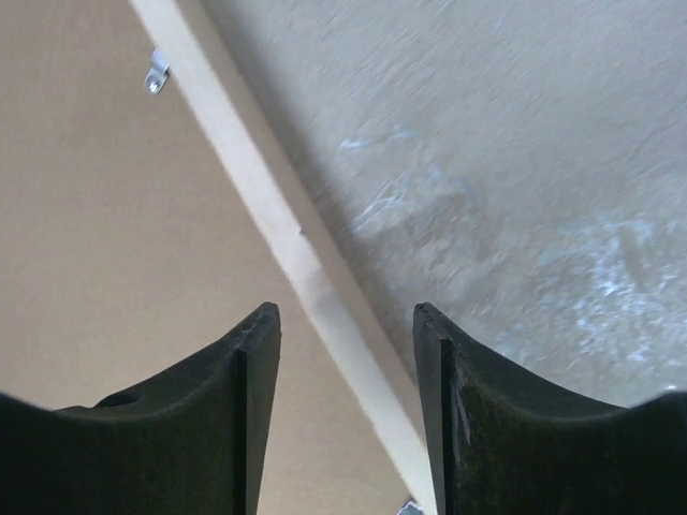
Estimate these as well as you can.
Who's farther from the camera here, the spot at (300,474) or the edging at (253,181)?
The spot at (300,474)
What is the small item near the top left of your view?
It is a small shiny metal tab or bracket with a round hole or screw in it.
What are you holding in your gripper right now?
Nothing that can be seen
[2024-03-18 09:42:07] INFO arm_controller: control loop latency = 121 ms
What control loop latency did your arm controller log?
The logged control loop latency was 121 ms.
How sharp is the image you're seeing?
Slightly soft and grainy
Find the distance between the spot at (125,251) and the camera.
19.7 cm
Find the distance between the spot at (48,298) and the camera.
21.9 cm
